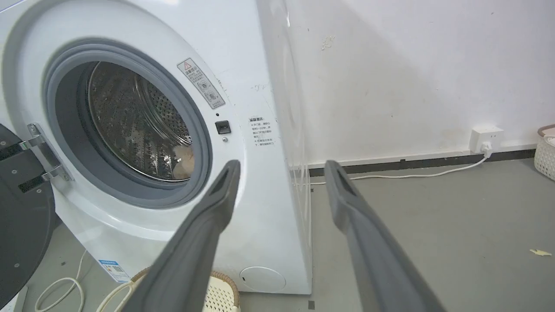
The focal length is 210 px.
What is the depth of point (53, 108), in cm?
38.3
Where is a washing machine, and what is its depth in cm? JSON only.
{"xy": [101, 75], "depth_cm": 45.2}
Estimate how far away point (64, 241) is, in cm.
93.5
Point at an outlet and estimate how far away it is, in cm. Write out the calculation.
Location: (484, 134)
Opposite edges: (470, 139), (502, 139)
Span in pixels = 502 - 470 = 32 px
Real span ≈ 11.0 cm
Depth = focal length · real span / span in pixels = 210 · 11.0 / 32 = 72.2 cm
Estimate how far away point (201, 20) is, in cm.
26.1
